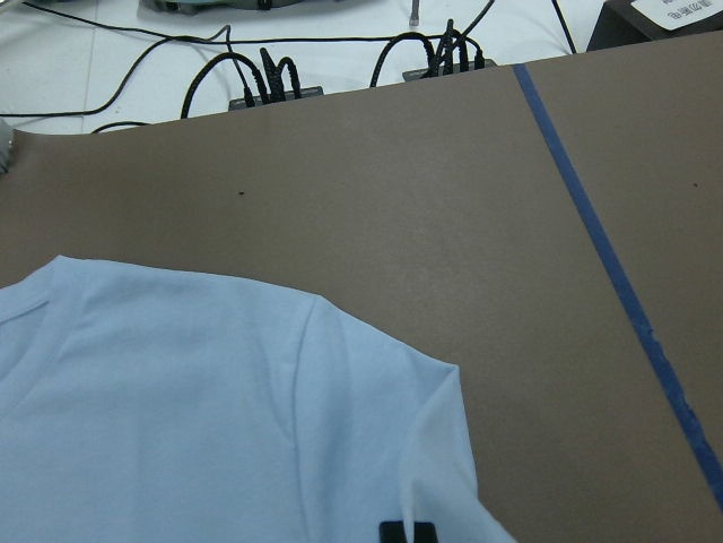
### What's the camera depth reading for the spot at pixel (x=144, y=508)? Round it.
0.25 metres

### Please report the distance between the lens and the spot at pixel (x=290, y=311). Round it.
0.30 metres

### How far into the scene is the spot at pixel (x=371, y=28), counting from the camera? Round it.
0.59 metres

### Out of the spot at pixel (x=445, y=476) and the spot at pixel (x=377, y=43), which is closer in?
The spot at pixel (x=445, y=476)

### the depth at the spot at pixel (x=687, y=22)? Round it.
0.47 metres

